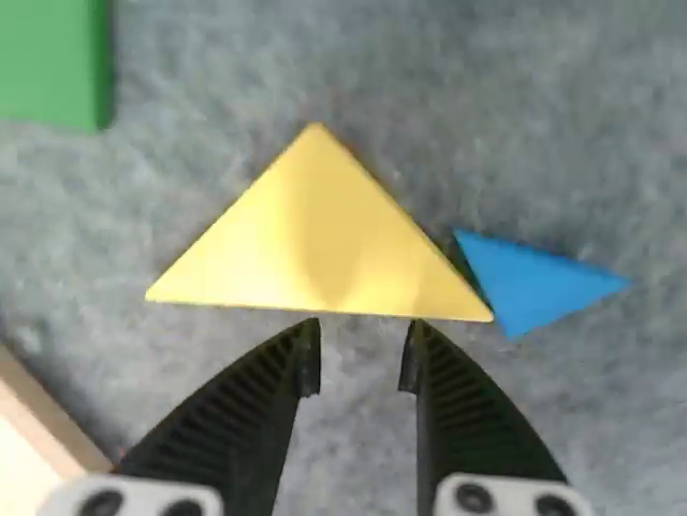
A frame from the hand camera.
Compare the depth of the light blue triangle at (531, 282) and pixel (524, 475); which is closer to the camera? Pixel (524, 475)
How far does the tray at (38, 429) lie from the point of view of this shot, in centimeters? 14.8 cm
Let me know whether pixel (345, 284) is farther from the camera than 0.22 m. No
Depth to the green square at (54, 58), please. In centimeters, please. 11.4 cm
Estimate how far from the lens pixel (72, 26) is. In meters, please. 0.111 m
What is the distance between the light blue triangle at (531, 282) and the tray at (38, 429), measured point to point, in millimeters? 150 mm
